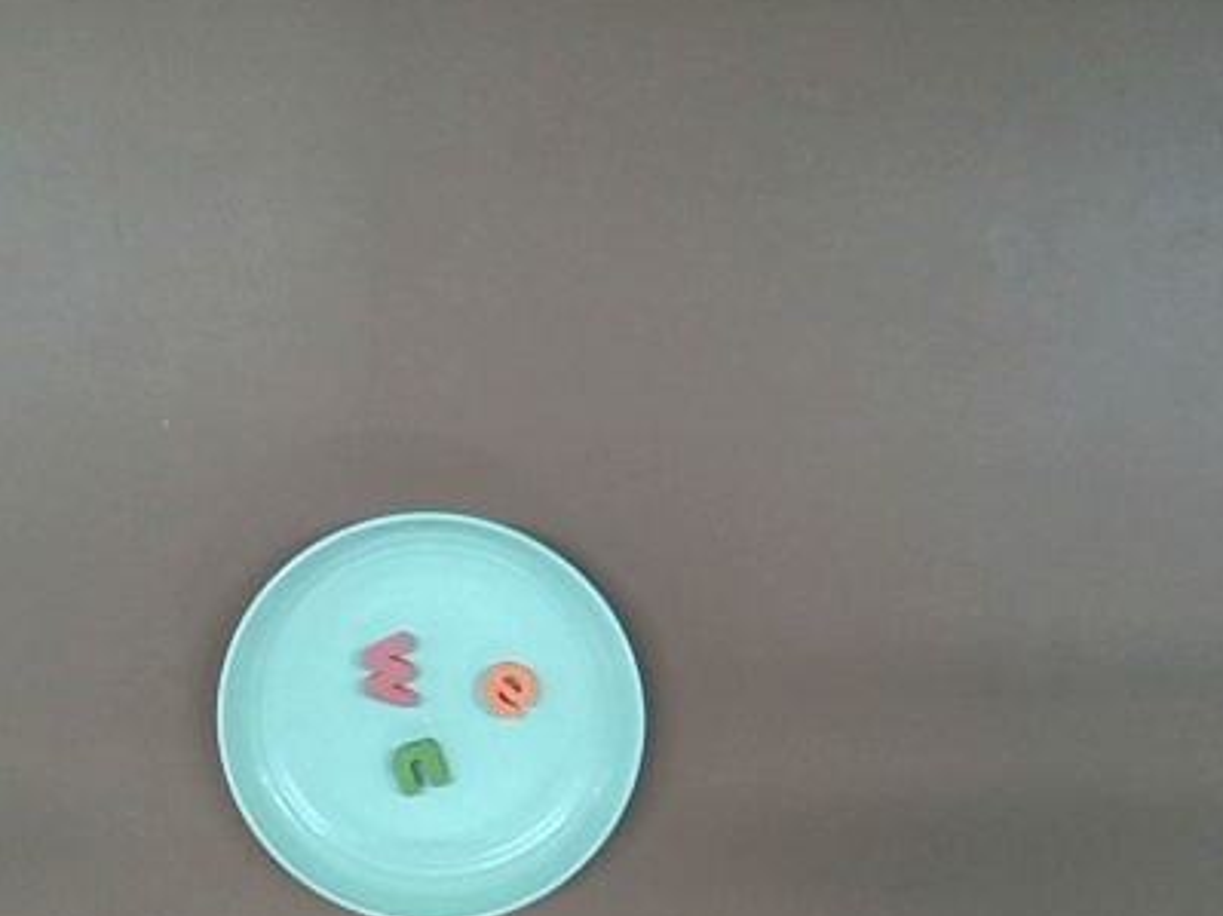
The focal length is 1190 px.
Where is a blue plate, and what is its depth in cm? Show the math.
Pixel: (360, 822)
Opposite edges: (219, 718), (642, 718)
Span in pixels = 642 - 219 = 423 px
True span ≈ 19.9 cm
Depth = focal length * true span / span in pixels = 1190 * 19.9 / 423 = 56.0 cm
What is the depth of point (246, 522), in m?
0.56
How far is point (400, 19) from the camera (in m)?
0.52
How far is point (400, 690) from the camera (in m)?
0.57
